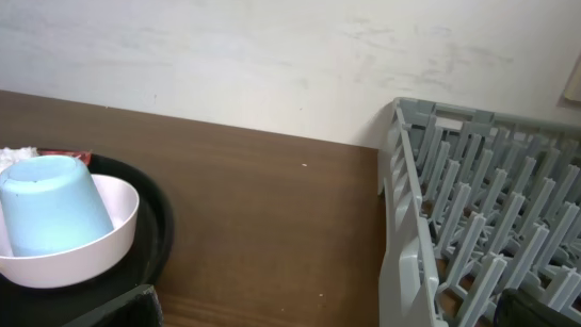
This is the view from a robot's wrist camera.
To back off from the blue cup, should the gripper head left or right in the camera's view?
right

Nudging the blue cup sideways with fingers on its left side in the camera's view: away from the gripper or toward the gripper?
toward the gripper

